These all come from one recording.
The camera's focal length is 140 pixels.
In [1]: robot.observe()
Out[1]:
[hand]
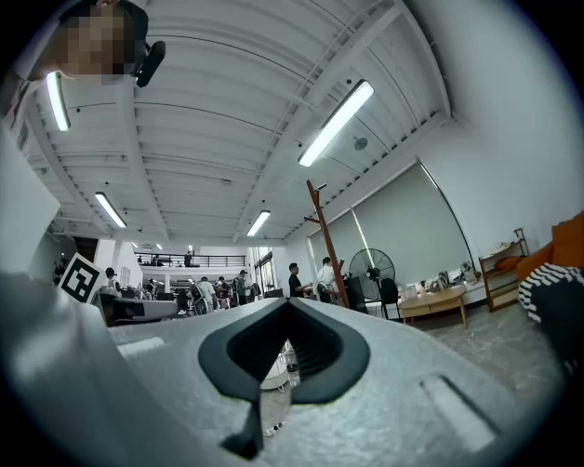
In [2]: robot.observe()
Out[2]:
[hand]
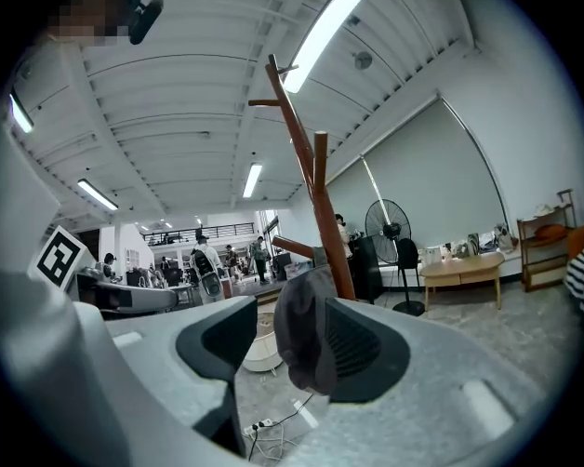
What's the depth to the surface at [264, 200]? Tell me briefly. Looks like 4.34 metres.
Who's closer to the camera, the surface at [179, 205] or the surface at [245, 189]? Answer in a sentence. The nearer one is the surface at [245, 189].
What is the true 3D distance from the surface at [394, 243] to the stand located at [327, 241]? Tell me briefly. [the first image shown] Roughly 2.44 metres in a straight line.
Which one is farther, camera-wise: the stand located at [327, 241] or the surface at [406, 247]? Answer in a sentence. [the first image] The surface at [406, 247] is deeper.
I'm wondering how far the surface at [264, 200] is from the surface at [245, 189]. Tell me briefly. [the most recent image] About 1.61 metres, straight-line.
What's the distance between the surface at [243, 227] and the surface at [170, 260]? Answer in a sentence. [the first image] That's roughly 4.48 metres.
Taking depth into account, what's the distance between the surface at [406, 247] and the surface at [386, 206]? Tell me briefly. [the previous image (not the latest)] Approximately 0.90 metres.
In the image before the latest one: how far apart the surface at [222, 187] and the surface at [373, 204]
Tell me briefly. 3.02 metres or so.
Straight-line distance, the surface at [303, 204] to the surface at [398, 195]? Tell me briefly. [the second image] About 2.54 metres apart.
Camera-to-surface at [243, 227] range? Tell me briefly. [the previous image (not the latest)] 3.59 metres from the camera.
